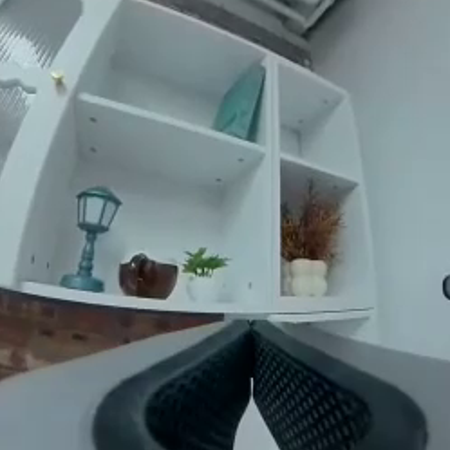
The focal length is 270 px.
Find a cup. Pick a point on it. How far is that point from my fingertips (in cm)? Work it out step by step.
Where the fingertips would meet: at (271, 311), depth ≈ 11.0 cm
Cup: at (150, 277), depth ≈ 40.0 cm
Ahead = object depth - fingertip depth = 40.0 - 11.0 = 29.0 cm
Right of the fingertips ≈ -16.8 cm
Down from the fingertips ≈ 8.9 cm
Distance = √(ahead² + right² + down²) = √(29.0² + (-16.8)² + 8.9²) = 34.7 cm
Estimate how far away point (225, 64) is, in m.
0.74
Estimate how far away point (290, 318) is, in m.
0.48
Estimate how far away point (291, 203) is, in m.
0.65
